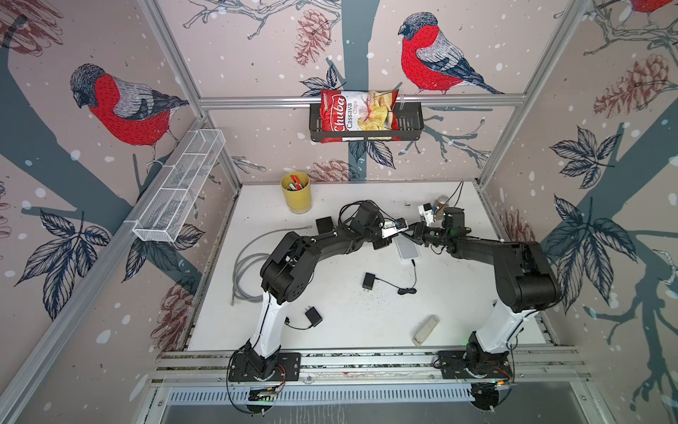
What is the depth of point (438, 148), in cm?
115.2
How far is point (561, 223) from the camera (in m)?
0.808
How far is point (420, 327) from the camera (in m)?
0.807
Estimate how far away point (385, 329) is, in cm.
81.8
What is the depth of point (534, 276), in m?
0.514
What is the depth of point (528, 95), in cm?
91.7
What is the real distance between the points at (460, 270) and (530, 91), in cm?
68.3
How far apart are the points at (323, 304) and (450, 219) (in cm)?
50.1
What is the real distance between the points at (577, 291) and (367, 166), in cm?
86.4
